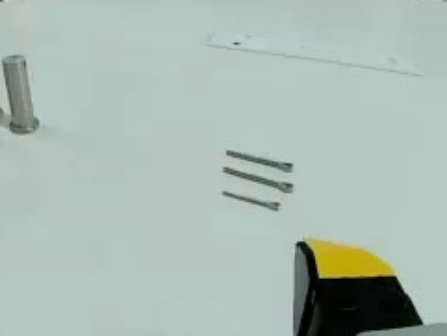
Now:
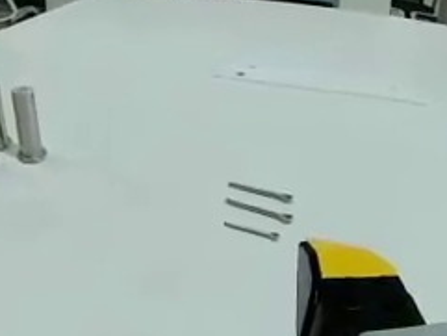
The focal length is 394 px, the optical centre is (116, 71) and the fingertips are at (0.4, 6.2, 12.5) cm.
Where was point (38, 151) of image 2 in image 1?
[30, 121]
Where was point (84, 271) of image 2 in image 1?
[80, 246]
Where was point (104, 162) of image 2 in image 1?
[99, 132]
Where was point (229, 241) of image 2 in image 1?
[227, 212]
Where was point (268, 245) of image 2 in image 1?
[268, 215]
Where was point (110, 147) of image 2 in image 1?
[105, 116]
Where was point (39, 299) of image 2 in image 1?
[36, 278]
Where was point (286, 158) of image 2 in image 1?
[283, 126]
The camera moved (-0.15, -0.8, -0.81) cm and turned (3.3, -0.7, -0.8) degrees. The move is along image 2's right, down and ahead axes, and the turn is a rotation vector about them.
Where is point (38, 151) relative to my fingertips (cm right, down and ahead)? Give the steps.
Match in image 1: (30, 121)
Lens distortion: small
Without the rotation = (30, 121) rotated by (-3.3, 0.7, 0.8) degrees = (33, 143)
Shift in y = 143 - 151 = -8 px, too small to triangulate
Depth ≈ 33.5 cm
Right of the camera ≈ -6.8 cm
Down from the camera ≈ 6.9 cm
Offset = (right, down, depth) - fingertips = (-6.8, 6.9, 33.5) - (0.4, 6.2, 12.5) = (-7.2, 0.7, 21.0) cm
Would closing now pinch that exact spot? no
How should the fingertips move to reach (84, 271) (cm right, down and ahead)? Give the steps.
Match in image 1: (80, 246)
Lens distortion: too large to triangulate
Depth ≈ 21.7 cm
Right of the camera ≈ -1.9 cm
Down from the camera ≈ 12.2 cm
Offset = (right, down, depth) - fingertips = (-1.9, 12.2, 21.7) - (0.4, 6.2, 12.5) = (-2.3, 6.0, 9.2) cm
Would closing now pinch that exact spot? no
